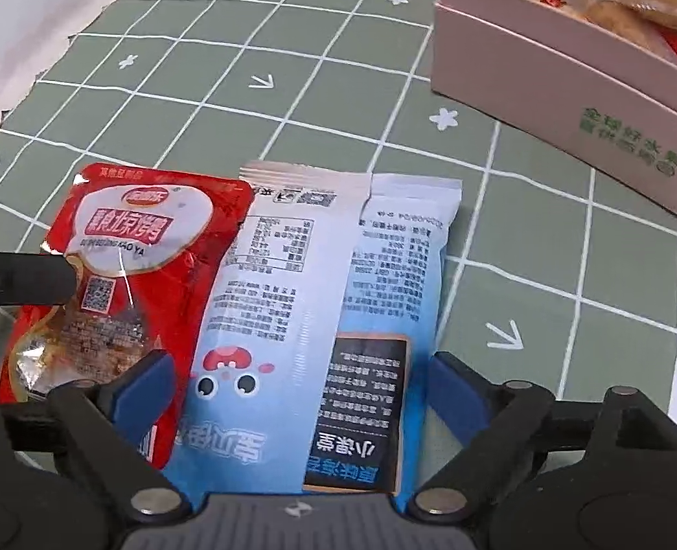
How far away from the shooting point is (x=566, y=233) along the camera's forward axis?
18.5 cm

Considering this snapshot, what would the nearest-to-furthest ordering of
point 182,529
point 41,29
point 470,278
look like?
point 182,529 < point 470,278 < point 41,29

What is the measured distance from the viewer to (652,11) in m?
0.186

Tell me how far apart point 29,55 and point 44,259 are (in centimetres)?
24.4

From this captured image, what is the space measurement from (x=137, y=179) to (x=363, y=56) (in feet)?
0.443

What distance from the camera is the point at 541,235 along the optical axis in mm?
185

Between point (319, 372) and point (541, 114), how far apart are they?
146mm

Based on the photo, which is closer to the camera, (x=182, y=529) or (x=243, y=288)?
(x=182, y=529)

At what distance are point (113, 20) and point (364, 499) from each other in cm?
35.6

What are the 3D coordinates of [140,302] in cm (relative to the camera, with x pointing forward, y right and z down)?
(16.6, -7.2, 1.1)

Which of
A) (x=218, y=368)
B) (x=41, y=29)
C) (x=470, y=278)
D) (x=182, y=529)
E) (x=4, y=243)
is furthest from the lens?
(x=41, y=29)

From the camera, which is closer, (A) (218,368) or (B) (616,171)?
(A) (218,368)

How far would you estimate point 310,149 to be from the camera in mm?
215

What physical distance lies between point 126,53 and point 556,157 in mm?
262

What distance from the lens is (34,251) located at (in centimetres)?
20.1

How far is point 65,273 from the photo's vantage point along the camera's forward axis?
0.490 feet

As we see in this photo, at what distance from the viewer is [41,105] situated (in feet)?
0.836

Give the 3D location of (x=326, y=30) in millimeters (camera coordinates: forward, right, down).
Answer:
(256, -5, -142)

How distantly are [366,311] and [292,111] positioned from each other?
118mm

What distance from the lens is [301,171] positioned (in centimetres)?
19.7

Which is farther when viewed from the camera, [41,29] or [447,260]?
[41,29]

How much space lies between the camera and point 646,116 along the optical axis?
157 millimetres

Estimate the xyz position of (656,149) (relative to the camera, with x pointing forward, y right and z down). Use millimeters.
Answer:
(165, 134, -49)
